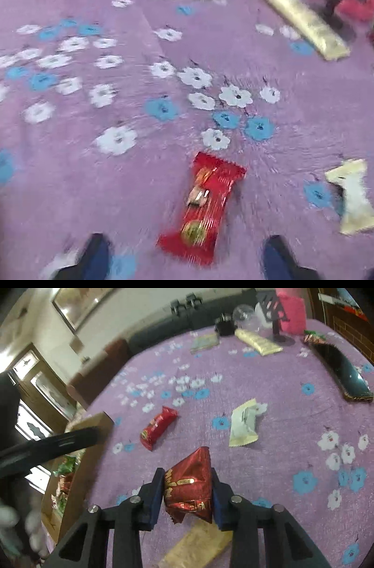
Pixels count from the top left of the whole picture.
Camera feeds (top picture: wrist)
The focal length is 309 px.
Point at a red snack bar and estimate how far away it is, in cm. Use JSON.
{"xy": [204, 212], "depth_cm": 17.6}
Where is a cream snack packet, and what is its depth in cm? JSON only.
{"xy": [354, 197], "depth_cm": 20.2}
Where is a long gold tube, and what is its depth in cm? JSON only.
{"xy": [304, 20], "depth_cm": 31.9}
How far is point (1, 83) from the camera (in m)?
0.216
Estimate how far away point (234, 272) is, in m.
0.175
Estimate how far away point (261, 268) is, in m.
0.179
